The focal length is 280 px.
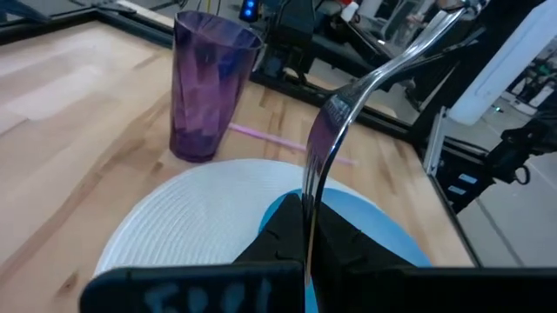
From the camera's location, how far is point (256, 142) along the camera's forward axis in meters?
0.432

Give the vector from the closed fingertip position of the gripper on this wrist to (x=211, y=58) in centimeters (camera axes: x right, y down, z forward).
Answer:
(-7.4, -11.2, 15.1)

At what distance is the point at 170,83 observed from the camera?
47.1 centimetres

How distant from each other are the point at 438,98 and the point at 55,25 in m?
0.721

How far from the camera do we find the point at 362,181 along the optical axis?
0.458 meters

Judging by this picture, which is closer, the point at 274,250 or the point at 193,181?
the point at 274,250

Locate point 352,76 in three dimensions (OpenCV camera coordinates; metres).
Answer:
(0.221, -0.256, 0.866)

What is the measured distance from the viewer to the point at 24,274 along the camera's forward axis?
201 mm

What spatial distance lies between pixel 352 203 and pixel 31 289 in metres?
0.274

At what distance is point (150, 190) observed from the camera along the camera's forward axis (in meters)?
0.295

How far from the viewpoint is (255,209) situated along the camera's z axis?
0.327m

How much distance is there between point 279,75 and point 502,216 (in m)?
2.571

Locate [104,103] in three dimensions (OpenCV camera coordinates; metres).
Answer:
(-0.235, -0.075, 0.374)

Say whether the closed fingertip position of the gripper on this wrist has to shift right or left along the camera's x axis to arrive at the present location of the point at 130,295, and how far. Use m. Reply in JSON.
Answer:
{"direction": "left", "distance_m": 0.030}

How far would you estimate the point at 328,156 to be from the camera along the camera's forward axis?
0.080 m

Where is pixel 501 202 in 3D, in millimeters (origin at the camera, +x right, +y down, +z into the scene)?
(1963, 384, 2479)

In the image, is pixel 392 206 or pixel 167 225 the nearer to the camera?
pixel 167 225

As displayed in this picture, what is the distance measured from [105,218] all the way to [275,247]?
0.248 m

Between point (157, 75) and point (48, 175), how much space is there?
0.266 metres

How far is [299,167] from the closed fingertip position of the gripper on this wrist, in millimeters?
311

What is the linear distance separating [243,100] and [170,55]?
0.592 feet

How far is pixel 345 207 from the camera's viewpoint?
29.6 cm

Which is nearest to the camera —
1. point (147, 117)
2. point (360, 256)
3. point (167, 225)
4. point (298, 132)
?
point (360, 256)

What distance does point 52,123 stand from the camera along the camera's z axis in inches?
12.40

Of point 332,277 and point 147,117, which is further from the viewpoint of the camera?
point 147,117

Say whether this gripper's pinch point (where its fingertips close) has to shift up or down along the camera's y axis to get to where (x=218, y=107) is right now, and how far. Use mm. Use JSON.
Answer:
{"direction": "up", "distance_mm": 75}

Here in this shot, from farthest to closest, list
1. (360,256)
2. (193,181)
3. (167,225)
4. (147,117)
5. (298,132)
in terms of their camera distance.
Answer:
(298,132) > (147,117) > (193,181) > (167,225) > (360,256)
